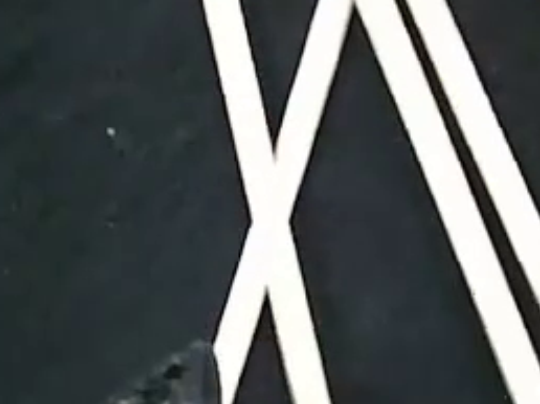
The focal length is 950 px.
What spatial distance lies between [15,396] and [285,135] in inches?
2.44

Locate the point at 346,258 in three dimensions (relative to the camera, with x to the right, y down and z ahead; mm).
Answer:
(13, 10, 160)

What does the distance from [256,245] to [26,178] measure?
3.9 cm

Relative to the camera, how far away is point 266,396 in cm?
16.0

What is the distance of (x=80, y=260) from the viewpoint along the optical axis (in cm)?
15.6

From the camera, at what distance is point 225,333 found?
0.520 feet

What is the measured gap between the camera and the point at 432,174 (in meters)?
0.161

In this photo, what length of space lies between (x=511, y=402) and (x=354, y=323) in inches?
1.24

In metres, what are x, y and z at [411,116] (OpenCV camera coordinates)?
(0.024, -0.014, 0.160)

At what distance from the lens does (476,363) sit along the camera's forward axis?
163mm

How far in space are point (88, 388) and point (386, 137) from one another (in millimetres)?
65

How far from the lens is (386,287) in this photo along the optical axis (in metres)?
0.161

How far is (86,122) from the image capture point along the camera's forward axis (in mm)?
155

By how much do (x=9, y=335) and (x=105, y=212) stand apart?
2.6 centimetres

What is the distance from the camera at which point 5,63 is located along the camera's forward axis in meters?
0.153

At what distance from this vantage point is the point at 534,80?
16.2cm

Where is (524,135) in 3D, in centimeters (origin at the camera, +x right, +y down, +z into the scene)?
(4.3, -1.1, 16.2)
